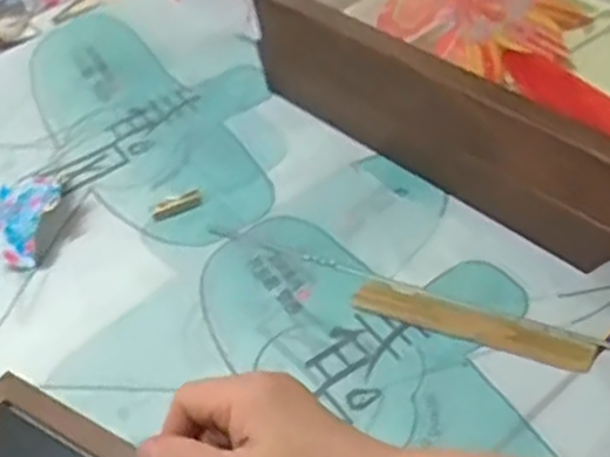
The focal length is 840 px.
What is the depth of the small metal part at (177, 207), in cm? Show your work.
Edges: (151, 214), (203, 196)
Real span ≈ 3.7 cm
Span in the image = sqrt((203 - 151)^2 + (214 - 196)^2) = 55 px
Depth = focal length * real span / span in the image = 840 * 3.7 / 55 = 56.5 cm
